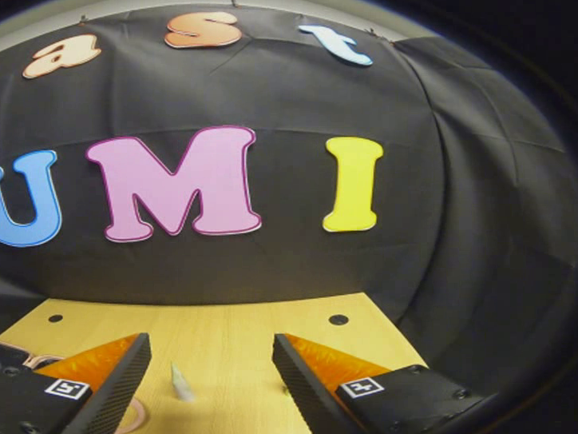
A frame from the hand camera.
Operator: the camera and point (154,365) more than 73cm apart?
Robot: no
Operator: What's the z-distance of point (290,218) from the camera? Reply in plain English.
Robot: In this image, the depth of point (290,218) is roughly 59cm.
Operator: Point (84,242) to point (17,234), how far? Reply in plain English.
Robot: As the crow flies, point (84,242) to point (17,234) is 26cm.
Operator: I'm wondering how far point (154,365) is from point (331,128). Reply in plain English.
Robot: The segment joining point (331,128) and point (154,365) has a length of 77cm.
